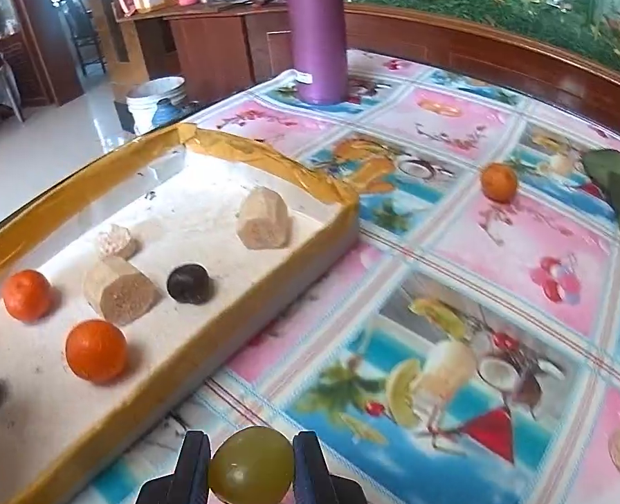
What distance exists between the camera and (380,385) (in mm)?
206

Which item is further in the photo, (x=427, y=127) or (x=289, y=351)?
(x=427, y=127)

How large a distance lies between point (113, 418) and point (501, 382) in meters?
0.19

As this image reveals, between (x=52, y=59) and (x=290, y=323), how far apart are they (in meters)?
3.90

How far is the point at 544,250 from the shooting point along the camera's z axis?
0.28 metres

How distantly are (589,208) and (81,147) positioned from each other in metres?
2.69

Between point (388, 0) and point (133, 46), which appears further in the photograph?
point (133, 46)

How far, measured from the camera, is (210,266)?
0.27m

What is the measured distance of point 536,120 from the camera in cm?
42.6

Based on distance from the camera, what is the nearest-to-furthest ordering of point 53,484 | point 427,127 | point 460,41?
point 53,484
point 427,127
point 460,41

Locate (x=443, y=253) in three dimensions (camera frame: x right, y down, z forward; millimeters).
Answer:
(90, -1, 278)

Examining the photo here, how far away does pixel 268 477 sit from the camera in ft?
0.34

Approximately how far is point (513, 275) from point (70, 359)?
27.3cm

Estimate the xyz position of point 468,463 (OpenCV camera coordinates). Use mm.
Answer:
(78, 93, 171)

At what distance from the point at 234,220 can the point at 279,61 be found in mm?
1323

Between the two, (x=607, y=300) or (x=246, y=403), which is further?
(x=607, y=300)

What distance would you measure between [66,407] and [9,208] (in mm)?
2297

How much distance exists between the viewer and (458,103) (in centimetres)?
46.6

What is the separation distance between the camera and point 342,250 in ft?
0.88

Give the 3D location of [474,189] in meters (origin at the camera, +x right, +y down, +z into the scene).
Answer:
(0.139, -0.057, 0.340)

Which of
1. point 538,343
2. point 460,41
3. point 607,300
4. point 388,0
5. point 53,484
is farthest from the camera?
point 388,0

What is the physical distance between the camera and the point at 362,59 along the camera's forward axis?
58.4cm

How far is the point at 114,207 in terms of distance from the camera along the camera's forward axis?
0.32m
